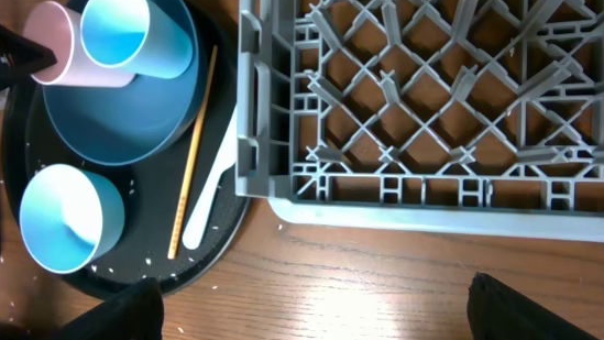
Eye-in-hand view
When passing the pale pink cup @ (53, 25) over to the chopstick @ (213, 54), does the object travel rightward in the photo?
Yes
An arrow in the image starts at the pale pink cup @ (53, 25) and ends at the chopstick @ (213, 54). Ignoring vertical movement, which way does it point, left or right?
Right
